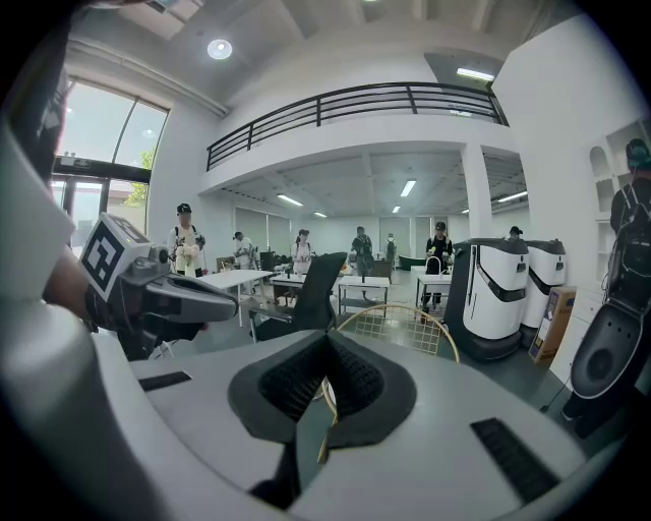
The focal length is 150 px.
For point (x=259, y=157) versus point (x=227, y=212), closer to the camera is point (x=259, y=157).
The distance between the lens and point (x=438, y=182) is 3.25 metres.
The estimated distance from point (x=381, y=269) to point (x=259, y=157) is 4.21 metres.
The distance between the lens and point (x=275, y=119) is 2.30 metres.
